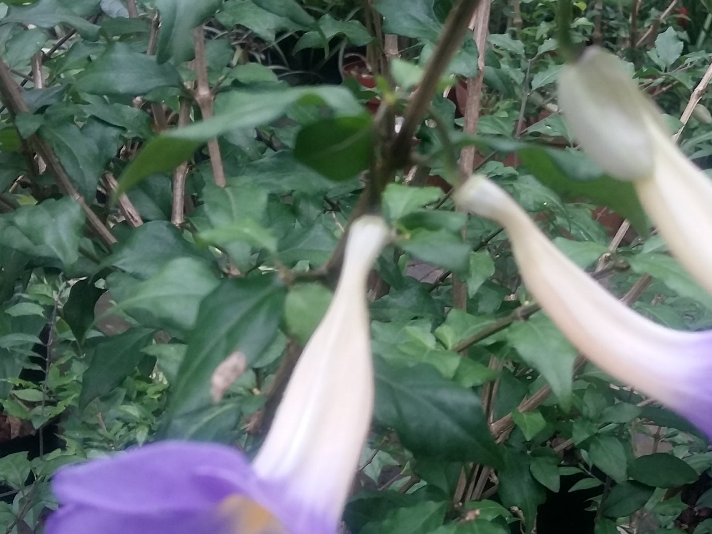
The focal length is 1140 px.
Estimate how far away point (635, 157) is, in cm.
14.6
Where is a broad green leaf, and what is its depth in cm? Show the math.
Pixel: (203, 132)
Edge pixels: (118, 179), (288, 92)
Apparent size = sqrt((288 - 118)^2 + (179 - 92)^2) = 191 px
True size: about 2.5 cm
Distance from the camera = focal length * true size / apparent size = 1140 * 2.5 / 191 = 14.9 cm
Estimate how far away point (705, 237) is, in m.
0.15
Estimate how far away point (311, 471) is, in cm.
13.7
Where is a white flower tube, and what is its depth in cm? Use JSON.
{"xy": [677, 369], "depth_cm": 15.0}
